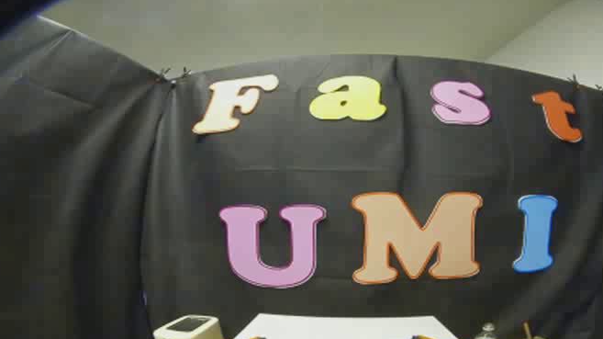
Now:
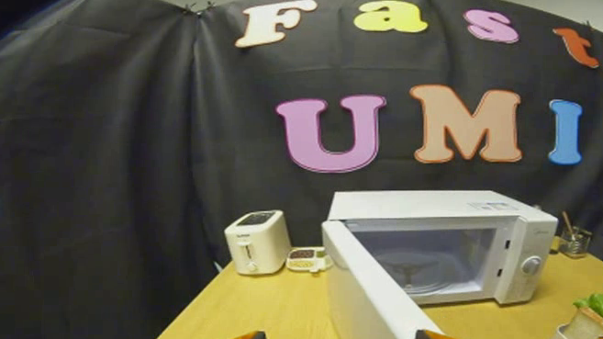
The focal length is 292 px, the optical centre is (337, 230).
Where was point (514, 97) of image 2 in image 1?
[474, 200]
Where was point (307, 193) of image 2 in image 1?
[244, 305]
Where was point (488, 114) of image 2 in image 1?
[442, 224]
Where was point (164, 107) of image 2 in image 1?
[118, 198]
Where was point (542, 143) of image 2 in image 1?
[505, 252]
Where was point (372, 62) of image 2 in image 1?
[318, 162]
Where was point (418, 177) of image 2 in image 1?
[358, 298]
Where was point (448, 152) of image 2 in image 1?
[391, 272]
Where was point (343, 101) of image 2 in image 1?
[283, 211]
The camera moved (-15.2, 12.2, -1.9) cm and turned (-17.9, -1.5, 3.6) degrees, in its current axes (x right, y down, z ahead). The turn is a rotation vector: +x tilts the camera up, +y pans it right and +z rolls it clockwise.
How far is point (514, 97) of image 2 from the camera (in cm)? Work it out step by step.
Match in image 1: (474, 200)
Lens distortion: too large to triangulate
Estimated depth ≈ 69.2 cm
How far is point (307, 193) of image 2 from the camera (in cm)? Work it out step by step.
Match in image 1: (244, 305)
Lens distortion: too large to triangulate
Estimated depth ≈ 85.6 cm
